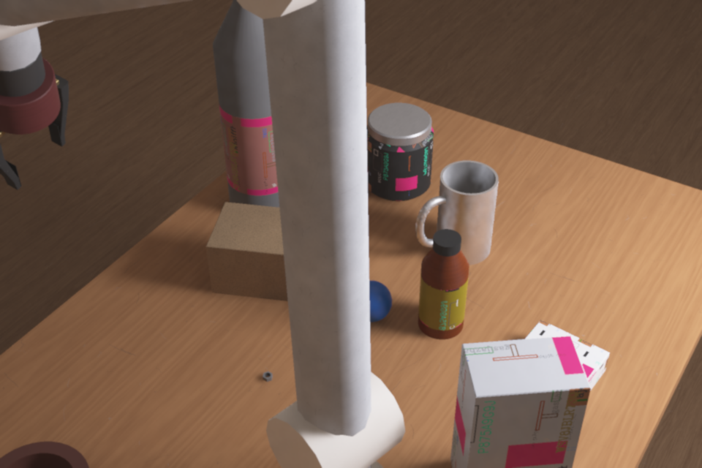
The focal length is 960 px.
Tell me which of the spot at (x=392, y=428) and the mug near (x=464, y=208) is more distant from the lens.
The mug near (x=464, y=208)
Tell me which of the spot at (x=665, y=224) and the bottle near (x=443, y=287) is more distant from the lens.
The spot at (x=665, y=224)
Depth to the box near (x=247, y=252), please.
108.6 cm
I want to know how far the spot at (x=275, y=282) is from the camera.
110.9 cm
